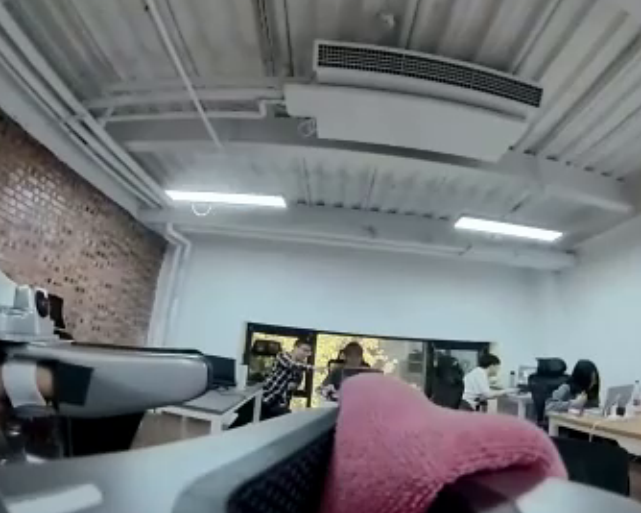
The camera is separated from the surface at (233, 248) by 3929 millimetres.
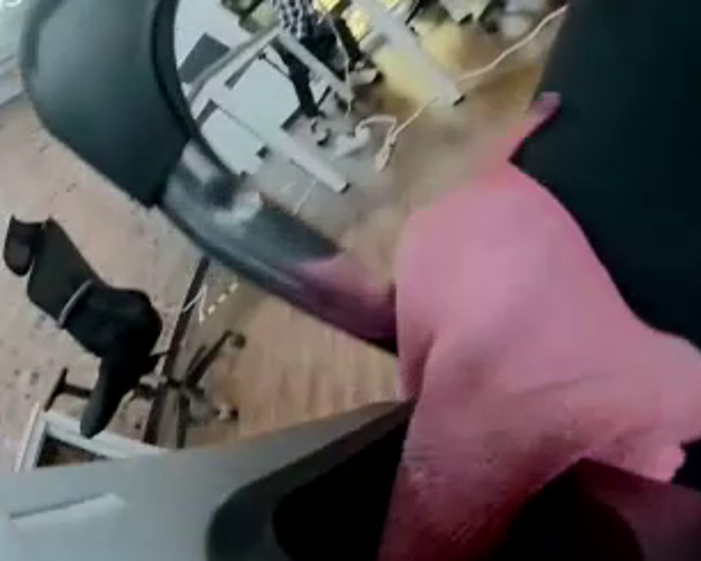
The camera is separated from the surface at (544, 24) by 917 millimetres.
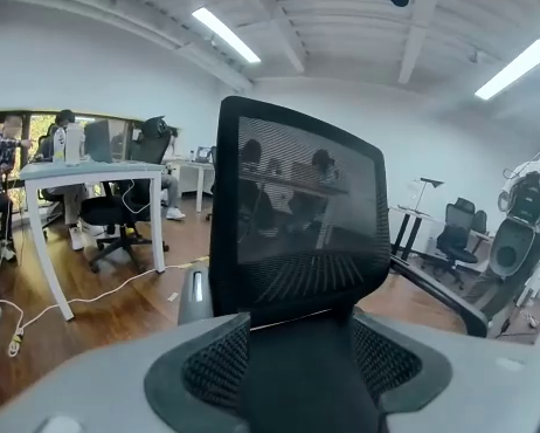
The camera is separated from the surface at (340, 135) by 431 millimetres.
